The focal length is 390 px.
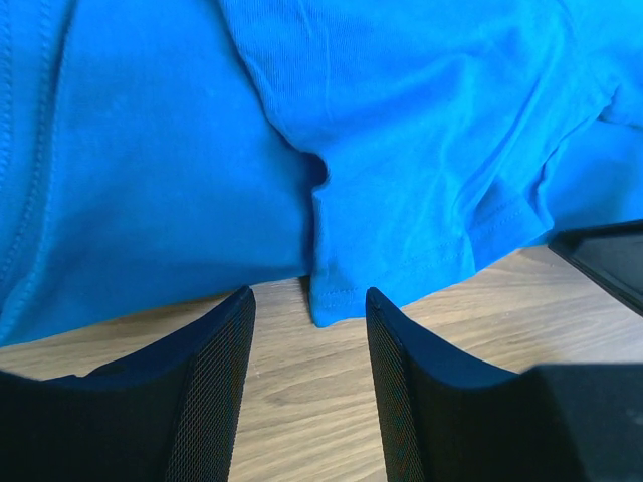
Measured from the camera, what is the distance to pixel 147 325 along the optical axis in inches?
5.58

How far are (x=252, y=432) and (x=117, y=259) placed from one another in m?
0.113

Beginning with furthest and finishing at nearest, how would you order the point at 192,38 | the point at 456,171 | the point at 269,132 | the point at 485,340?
the point at 485,340
the point at 456,171
the point at 269,132
the point at 192,38

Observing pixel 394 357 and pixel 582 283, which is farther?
pixel 582 283

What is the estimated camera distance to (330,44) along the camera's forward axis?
12.1 centimetres

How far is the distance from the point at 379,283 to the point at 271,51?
10.5 cm

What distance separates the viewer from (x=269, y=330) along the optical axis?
6.73 inches

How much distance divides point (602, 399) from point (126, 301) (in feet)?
0.436

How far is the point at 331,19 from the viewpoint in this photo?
11.6 cm

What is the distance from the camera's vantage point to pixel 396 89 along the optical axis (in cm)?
14.2

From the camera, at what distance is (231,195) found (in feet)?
0.444

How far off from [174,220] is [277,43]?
64mm

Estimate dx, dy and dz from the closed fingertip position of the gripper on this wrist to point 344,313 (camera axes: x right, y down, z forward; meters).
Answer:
(0.015, 0.012, 0.028)

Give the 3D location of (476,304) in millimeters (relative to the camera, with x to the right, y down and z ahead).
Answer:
(95, 37, 244)

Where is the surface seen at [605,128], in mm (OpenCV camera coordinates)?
(167, -70, 232)

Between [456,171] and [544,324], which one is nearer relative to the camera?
[456,171]

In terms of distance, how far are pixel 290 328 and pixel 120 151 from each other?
10.1cm

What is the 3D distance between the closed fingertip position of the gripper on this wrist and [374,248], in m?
0.039

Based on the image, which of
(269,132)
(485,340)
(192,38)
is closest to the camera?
(192,38)

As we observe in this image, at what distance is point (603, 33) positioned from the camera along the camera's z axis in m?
0.176

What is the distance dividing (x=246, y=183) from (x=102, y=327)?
7.0 centimetres

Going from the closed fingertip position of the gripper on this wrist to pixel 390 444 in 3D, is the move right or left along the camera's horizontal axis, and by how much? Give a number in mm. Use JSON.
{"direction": "right", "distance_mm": 22}

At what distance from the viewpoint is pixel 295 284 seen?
0.169 metres

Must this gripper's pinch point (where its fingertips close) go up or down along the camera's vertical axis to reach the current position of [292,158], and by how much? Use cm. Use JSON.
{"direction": "up", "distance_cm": 5.0}

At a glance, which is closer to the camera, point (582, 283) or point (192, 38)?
point (192, 38)

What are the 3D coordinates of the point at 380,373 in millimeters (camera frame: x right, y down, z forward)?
(15, 34, 106)

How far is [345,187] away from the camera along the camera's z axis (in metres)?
0.148
